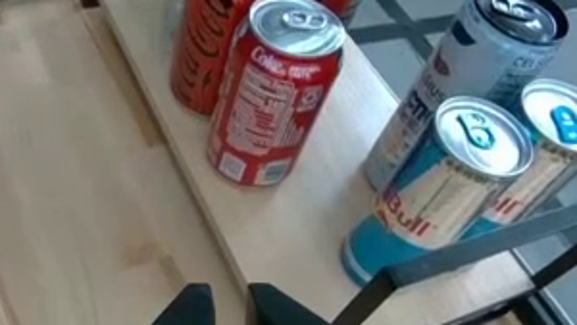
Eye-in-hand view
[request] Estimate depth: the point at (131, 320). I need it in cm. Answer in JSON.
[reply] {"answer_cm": 40.3}
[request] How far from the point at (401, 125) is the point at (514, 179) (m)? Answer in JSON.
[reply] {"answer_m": 0.119}
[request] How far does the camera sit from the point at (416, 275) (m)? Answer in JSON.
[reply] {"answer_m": 0.272}
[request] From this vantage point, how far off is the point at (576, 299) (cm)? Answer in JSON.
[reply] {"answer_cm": 162.7}
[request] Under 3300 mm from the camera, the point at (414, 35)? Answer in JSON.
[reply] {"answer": true}
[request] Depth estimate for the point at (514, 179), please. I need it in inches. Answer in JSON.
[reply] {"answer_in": 13.1}
